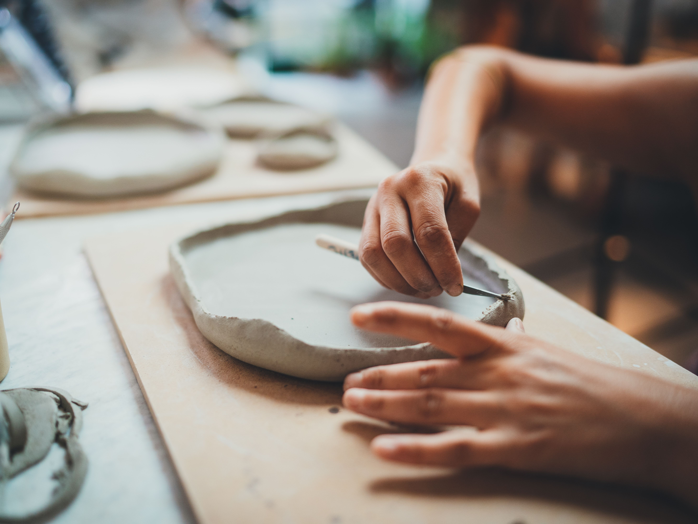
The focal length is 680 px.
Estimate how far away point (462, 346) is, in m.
0.33
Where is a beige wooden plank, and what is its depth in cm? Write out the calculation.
Location: (239, 179)
Edges: (18, 216), (392, 163)
Size in the image = sqrt((392 - 18)^2 + (216 - 163)^2) = 378 px
True size: about 37.1 cm
Depth = focal length * true size / size in the image = 680 * 37.1 / 378 = 66.7 cm
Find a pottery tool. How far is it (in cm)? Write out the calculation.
Location: (354, 254)
Edges: (315, 239), (510, 299)
Size in the image = sqrt((510 - 315)^2 + (299 - 239)^2) = 204 px
True size: about 13.5 cm
Depth = focal length * true size / size in the image = 680 * 13.5 / 204 = 45.0 cm
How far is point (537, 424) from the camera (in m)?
0.32
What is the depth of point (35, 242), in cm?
54.0
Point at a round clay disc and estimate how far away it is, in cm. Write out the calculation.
Location: (114, 154)
Edges: (12, 162), (223, 145)
Size in the image = sqrt((223 - 12)^2 + (162 - 145)^2) = 212 px
True size: about 20.3 cm
Depth = focal length * true size / size in the image = 680 * 20.3 / 212 = 65.1 cm
